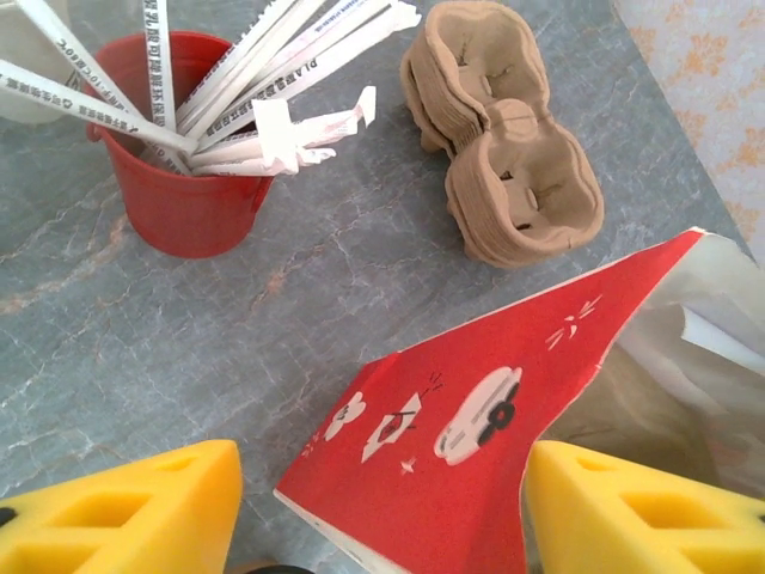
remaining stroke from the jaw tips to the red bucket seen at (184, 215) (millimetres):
195
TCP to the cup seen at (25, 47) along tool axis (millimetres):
226
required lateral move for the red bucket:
left
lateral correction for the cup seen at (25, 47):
left
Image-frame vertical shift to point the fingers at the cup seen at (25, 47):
up
